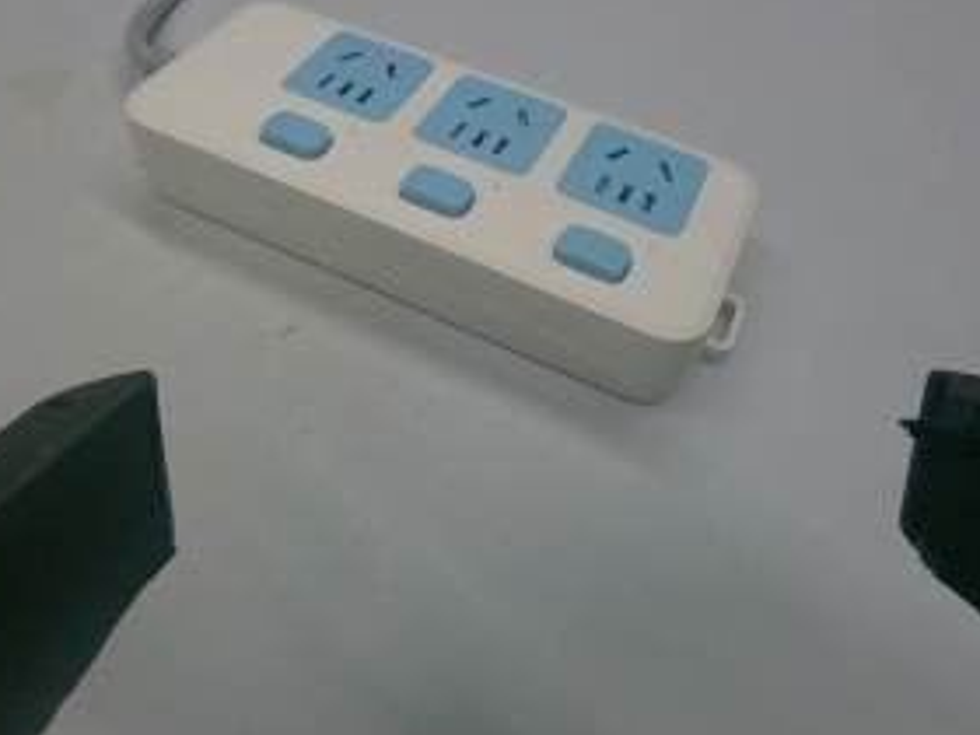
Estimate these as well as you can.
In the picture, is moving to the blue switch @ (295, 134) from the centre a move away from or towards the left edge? towards
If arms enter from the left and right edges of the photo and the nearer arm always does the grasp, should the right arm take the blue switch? no
